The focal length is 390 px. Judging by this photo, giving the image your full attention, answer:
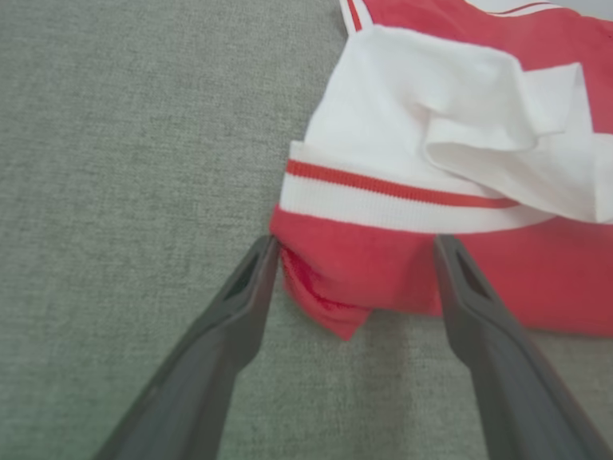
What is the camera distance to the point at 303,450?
0.099 m

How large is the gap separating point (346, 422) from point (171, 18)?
18.1 centimetres

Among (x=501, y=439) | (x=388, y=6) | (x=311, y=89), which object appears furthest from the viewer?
(x=388, y=6)

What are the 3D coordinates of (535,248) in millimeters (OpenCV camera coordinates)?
(78, 6, 122)

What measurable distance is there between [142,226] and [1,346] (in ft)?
0.148

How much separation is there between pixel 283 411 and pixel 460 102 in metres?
0.101

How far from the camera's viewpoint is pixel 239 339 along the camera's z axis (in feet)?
0.268

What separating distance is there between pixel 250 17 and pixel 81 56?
80mm

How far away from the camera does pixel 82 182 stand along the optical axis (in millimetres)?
128

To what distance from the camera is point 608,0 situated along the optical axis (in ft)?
1.650

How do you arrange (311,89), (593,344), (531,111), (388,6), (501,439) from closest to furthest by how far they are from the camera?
(501,439), (531,111), (593,344), (311,89), (388,6)

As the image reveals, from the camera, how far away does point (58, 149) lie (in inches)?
5.23

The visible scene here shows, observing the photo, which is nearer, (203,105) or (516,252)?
(516,252)

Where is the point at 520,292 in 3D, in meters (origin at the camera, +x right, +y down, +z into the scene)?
(0.071, 0.021, 0.119)

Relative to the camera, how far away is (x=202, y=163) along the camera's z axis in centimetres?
13.8

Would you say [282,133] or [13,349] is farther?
[282,133]

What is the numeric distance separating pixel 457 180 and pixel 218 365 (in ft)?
0.278

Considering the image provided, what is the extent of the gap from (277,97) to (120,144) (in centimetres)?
6.2

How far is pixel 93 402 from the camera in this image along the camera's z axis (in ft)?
0.325

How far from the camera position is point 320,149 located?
0.353 ft

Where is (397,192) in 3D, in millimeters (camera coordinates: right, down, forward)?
(27, -11, 109)

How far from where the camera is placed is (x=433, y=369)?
11.3cm

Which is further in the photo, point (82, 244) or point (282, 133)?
point (282, 133)
